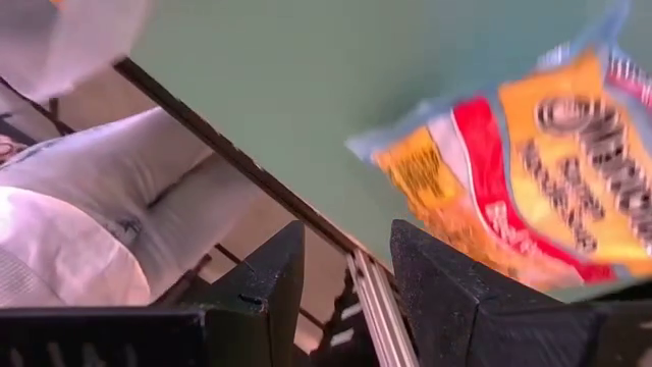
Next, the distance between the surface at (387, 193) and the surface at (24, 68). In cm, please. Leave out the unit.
25.2

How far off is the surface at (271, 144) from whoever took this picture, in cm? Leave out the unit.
24.1

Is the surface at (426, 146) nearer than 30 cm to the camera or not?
yep

